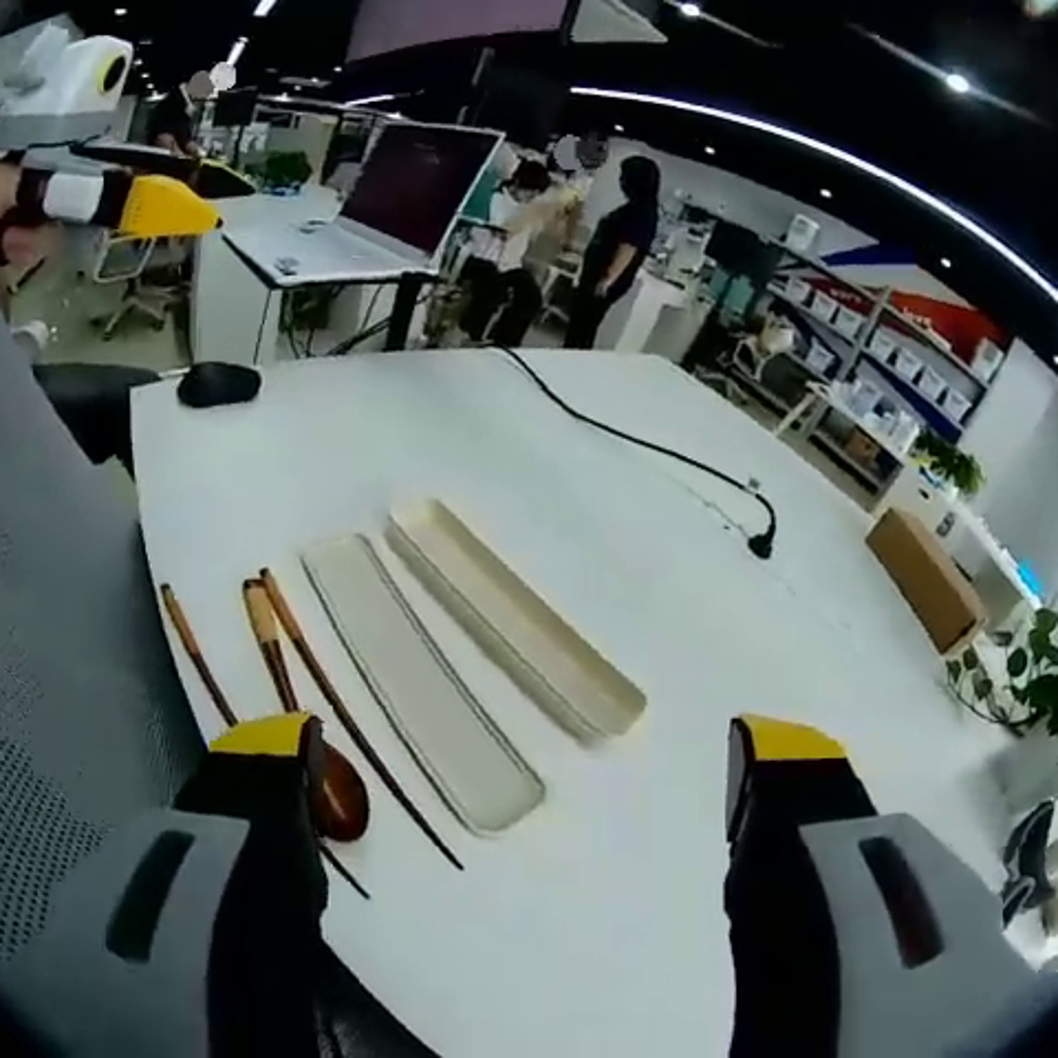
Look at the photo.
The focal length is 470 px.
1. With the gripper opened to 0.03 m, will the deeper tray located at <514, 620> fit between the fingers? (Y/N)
N.
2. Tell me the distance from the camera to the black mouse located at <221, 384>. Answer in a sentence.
The depth of the black mouse located at <221, 384> is 0.424 m.
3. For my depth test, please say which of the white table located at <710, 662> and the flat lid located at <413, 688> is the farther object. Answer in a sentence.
Looking at the white table located at <710, 662> and the flat lid located at <413, 688>, the one further back is the white table.
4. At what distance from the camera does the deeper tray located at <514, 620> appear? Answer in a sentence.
The depth of the deeper tray located at <514, 620> is 0.344 m.
